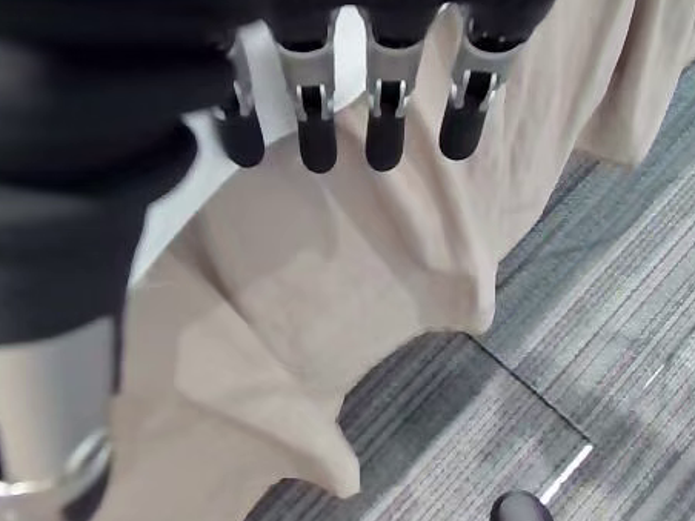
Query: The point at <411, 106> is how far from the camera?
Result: 0.225 m
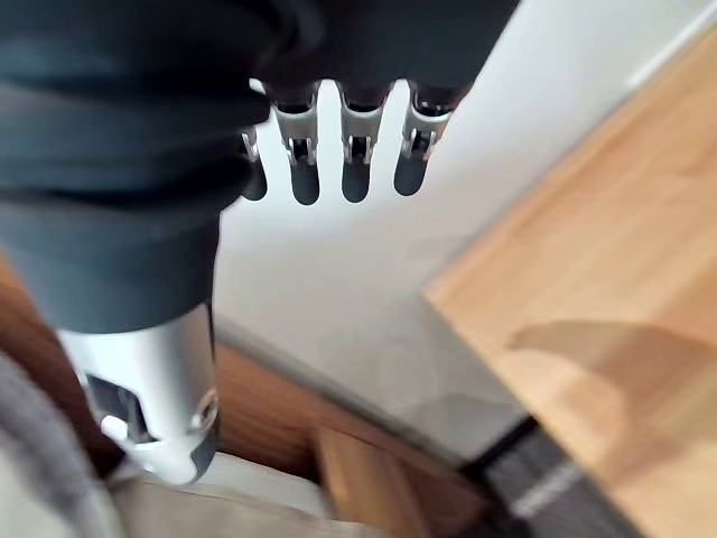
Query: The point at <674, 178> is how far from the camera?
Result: 0.406 m
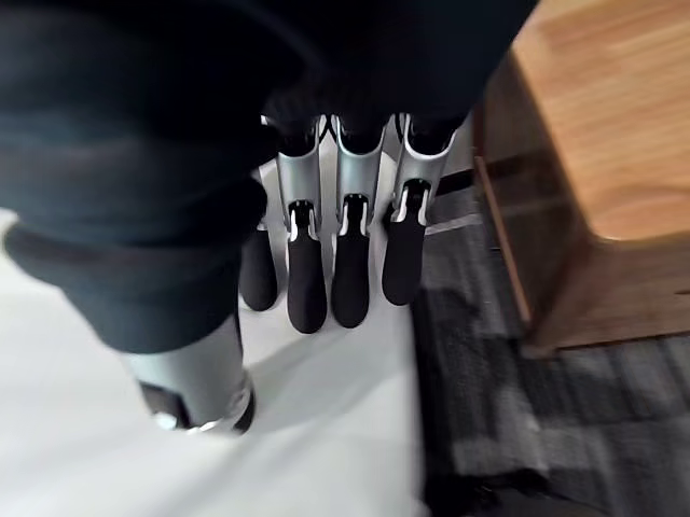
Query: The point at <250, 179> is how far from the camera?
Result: 0.064 m
